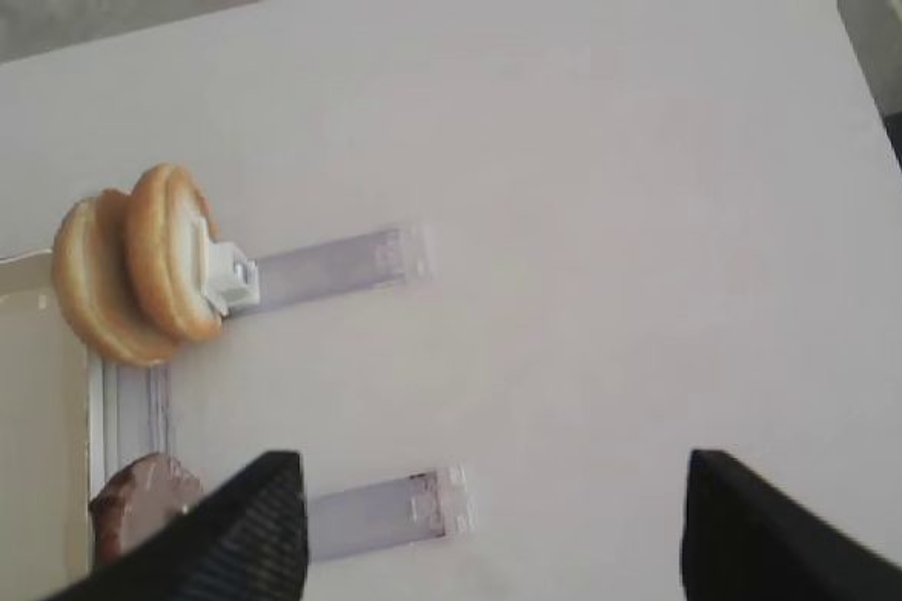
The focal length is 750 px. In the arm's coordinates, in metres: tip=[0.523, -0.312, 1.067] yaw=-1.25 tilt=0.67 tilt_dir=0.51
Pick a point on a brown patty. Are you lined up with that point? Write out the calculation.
Brown patty: pixel (143, 498)
Where the gripper would land if lowered vertically: (571, 542)
Offset right in the picture: about -0.191 m
Offset up in the picture: about 0.018 m
Picture right, in the arm's axes = (cos(yaw), sin(yaw)) = (cos(-1.25), sin(-1.25)) = (0.315, -0.949)
Picture up, in the arm's axes = (-sin(yaw), cos(yaw)) = (0.949, 0.315)
Move = offset right * picture right + offset up * picture up = -0.191 * (0.315, -0.949) + 0.018 * (0.949, 0.315) = (-0.043, 0.187) m
Goal = tip + move = (0.523, -0.312) + (-0.043, 0.187) = (0.480, -0.125) m
Length of the move = sqrt((-0.043)^2 + 0.187^2) = 0.192 m
Lined up (within 0.02 m)? 0.192 >= 0.02, so no
